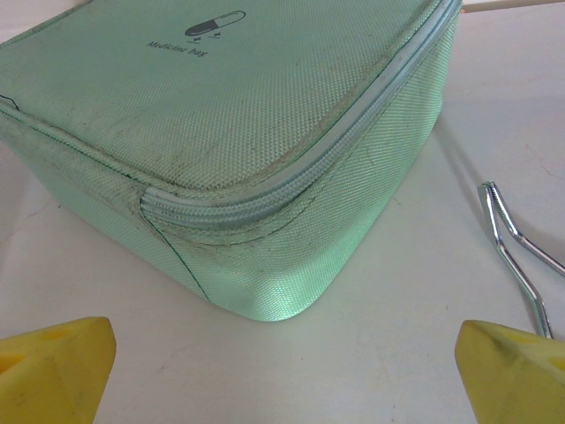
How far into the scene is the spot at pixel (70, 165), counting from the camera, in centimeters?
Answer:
~15 centimeters.
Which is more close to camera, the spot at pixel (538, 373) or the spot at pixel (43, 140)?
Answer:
The spot at pixel (538, 373).
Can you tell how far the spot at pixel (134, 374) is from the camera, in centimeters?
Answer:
~17 centimeters.
